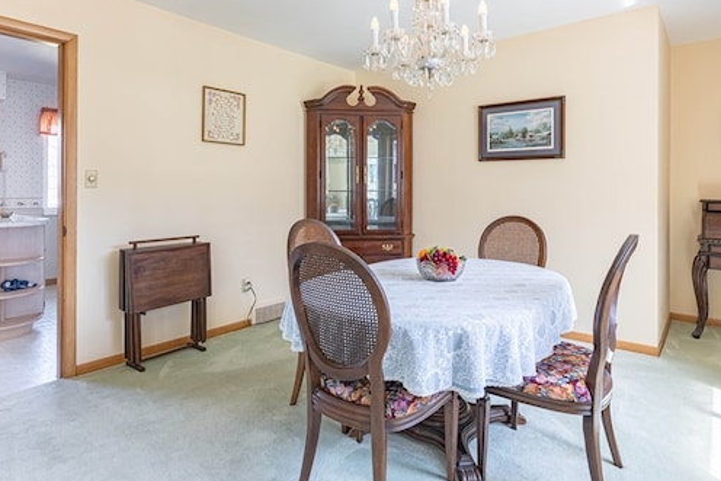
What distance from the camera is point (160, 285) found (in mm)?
3010

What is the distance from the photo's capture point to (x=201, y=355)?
126 inches

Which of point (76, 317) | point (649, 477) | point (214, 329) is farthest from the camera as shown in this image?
point (214, 329)

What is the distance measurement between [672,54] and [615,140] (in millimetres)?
1381

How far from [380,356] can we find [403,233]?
2.71m

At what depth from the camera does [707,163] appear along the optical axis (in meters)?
3.85

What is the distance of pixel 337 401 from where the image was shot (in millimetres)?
1617

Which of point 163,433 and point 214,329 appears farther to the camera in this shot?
point 214,329

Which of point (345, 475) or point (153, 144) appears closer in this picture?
point (345, 475)

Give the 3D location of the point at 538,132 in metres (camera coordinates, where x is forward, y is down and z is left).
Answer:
(3.57, -0.84, -1.38)

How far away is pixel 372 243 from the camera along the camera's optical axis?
159 inches

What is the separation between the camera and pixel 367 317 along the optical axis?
146 cm

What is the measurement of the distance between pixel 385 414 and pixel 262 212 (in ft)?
8.88

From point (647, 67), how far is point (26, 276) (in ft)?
16.7

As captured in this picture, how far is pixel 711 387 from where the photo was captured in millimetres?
2682

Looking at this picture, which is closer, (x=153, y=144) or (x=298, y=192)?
(x=153, y=144)

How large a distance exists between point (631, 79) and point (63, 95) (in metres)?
3.67

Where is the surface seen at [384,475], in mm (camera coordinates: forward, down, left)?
(1500, 739, -74)

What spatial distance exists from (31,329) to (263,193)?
2.24 metres

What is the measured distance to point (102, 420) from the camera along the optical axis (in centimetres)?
228

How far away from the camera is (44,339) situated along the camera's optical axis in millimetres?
3663

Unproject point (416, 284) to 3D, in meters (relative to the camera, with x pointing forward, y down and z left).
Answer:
(2.03, 0.19, -0.24)

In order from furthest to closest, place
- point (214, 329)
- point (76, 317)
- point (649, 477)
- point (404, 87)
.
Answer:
point (404, 87), point (214, 329), point (76, 317), point (649, 477)
